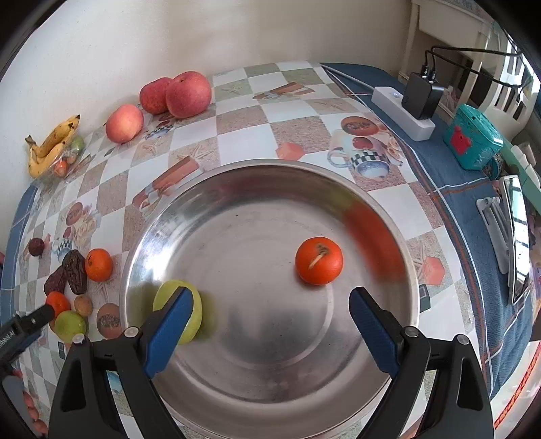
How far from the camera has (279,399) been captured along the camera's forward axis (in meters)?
0.12

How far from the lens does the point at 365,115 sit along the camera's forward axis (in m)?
0.23

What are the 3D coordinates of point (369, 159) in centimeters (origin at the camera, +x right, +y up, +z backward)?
(11.3, 8.2, -20.6)

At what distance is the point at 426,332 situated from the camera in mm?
130

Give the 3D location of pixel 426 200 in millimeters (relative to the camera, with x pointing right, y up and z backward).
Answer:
(175, 35, -180)

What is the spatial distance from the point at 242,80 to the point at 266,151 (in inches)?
8.78

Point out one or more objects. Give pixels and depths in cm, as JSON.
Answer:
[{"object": "round steel dish", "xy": [236, 188], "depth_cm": 18.6}]

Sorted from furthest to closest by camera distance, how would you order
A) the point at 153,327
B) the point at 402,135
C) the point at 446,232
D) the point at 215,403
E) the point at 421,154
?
the point at 402,135 → the point at 421,154 → the point at 446,232 → the point at 215,403 → the point at 153,327

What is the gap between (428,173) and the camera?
0.19 meters

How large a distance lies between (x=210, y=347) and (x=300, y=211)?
14.2 centimetres

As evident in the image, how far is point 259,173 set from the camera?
18.0cm

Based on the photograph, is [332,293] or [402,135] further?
[402,135]

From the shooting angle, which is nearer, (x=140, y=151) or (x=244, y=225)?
(x=244, y=225)

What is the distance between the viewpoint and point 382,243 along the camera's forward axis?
0.480 feet

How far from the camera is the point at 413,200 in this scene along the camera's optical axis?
18.3 centimetres

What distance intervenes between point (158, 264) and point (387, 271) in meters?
0.19

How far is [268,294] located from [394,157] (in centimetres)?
21.0

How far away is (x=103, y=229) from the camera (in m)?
0.20
